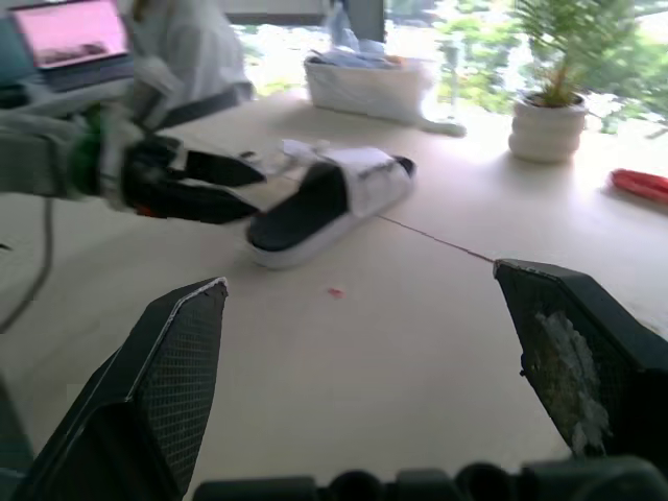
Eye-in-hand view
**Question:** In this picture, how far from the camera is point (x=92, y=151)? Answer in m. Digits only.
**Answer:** 0.299

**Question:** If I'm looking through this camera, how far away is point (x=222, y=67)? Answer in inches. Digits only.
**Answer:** 39.0

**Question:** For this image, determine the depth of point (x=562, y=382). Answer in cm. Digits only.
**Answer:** 7.2

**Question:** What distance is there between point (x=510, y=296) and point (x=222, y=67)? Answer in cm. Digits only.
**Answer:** 105.6

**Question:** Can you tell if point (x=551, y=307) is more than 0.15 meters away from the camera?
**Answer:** no

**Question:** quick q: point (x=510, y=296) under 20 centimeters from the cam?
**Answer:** yes

